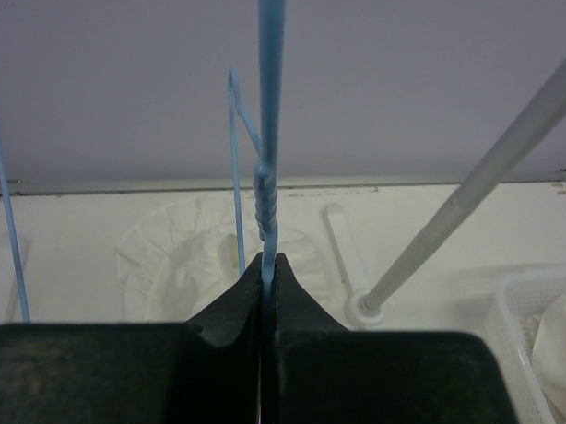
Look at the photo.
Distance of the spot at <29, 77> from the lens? The spot at <29, 77> sits about 464 millimetres away.
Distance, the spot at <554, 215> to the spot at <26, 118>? Somewhere around 927 millimetres.
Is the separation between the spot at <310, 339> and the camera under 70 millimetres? yes
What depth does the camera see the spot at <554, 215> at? Roughly 687 millimetres from the viewpoint.
